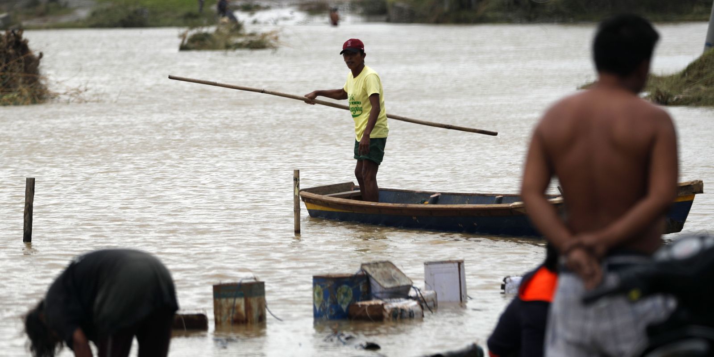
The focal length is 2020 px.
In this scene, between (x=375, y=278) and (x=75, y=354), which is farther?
(x=375, y=278)

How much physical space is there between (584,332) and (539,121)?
0.79 m

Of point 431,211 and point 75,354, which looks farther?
point 431,211

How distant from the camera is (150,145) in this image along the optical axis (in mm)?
33281

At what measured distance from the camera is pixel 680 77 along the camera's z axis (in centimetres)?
4200

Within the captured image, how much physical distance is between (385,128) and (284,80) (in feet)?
134

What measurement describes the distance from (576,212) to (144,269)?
2226 millimetres

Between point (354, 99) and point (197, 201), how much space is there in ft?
15.0

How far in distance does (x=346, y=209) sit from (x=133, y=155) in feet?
38.9

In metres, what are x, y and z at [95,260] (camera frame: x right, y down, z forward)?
(-1.06, 0.33, 8.16)

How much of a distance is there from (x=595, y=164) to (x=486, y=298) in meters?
7.21

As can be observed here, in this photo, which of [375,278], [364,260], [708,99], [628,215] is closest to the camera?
[628,215]

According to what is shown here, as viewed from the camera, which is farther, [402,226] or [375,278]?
[402,226]

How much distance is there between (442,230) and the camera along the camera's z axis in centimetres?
1825

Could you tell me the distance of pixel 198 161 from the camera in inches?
1145

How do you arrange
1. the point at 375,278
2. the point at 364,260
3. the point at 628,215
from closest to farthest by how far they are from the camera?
the point at 628,215 → the point at 375,278 → the point at 364,260

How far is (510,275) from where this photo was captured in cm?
1477

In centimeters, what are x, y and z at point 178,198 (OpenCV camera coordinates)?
(-201, 22, 2280)

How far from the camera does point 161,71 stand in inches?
2699

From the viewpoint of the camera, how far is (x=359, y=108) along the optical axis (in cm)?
1820

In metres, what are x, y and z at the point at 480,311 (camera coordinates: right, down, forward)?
(0.78, 0.84, 12.71)

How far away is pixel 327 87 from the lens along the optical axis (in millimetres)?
54094

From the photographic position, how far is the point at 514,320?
27.5ft
